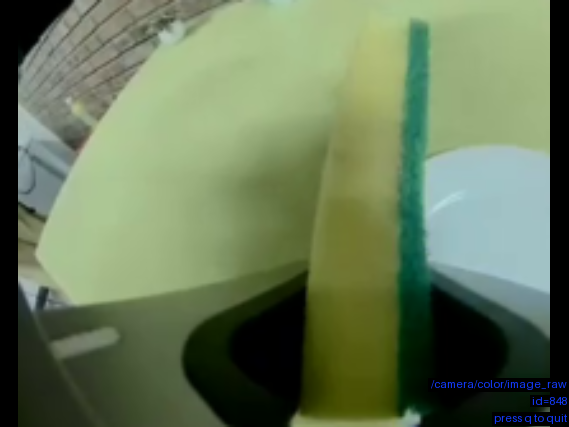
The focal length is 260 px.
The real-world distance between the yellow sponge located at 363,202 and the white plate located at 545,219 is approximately 10.2cm.
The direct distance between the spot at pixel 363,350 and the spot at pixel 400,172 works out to 6.4cm.
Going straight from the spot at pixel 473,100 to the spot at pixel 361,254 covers 14.7cm.
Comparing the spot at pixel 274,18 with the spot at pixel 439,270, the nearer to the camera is the spot at pixel 439,270.
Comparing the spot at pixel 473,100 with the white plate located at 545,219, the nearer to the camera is the white plate located at 545,219.
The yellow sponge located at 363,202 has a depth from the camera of 9.5cm.
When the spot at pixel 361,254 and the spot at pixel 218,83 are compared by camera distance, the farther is the spot at pixel 218,83.
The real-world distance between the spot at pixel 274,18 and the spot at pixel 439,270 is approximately 42.5cm.
